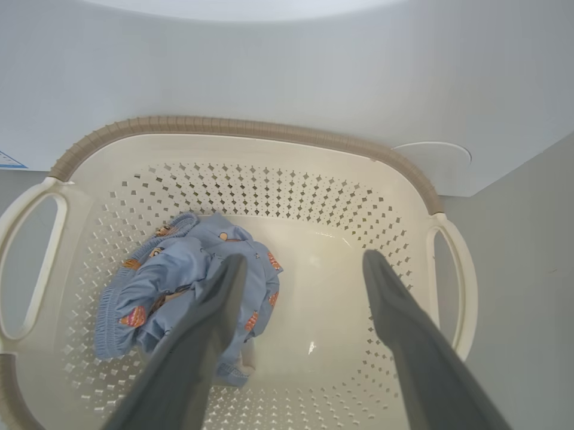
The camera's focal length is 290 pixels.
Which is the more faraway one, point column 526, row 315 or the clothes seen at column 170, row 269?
Point column 526, row 315.

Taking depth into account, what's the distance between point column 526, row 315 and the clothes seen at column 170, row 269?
Roughly 38.9 cm.

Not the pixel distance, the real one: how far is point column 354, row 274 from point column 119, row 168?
Roughly 25.2 cm.

